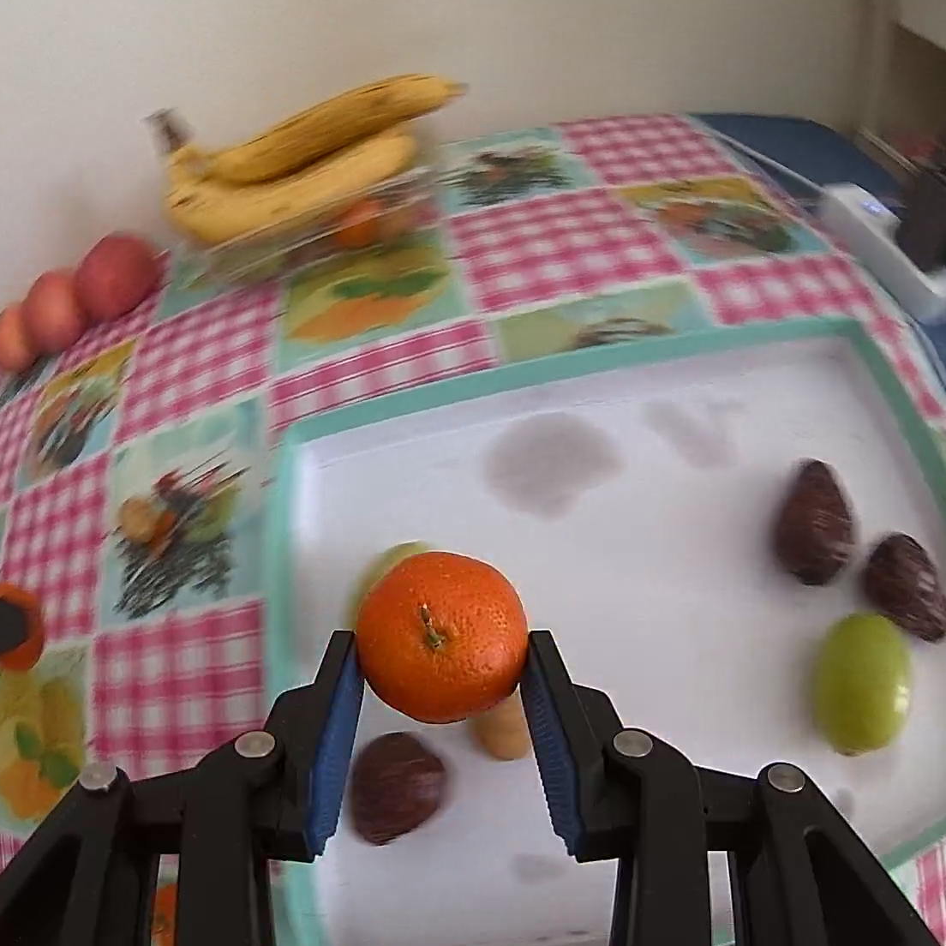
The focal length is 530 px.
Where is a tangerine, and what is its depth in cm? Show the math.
Position in the image: (440, 631)
Edges: (356, 637), (526, 637)
Apparent span = 526 - 356 = 170 px
Real span ≈ 3.5 cm
Distance from the camera = focal length × real span / apparent span = 530 × 3.5 / 170 = 10.9 cm
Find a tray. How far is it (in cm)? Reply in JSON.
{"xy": [655, 581], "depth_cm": 19.0}
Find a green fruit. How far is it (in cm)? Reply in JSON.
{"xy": [859, 693], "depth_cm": 12.2}
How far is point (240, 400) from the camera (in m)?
0.282
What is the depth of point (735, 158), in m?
0.308
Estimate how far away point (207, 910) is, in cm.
4.1
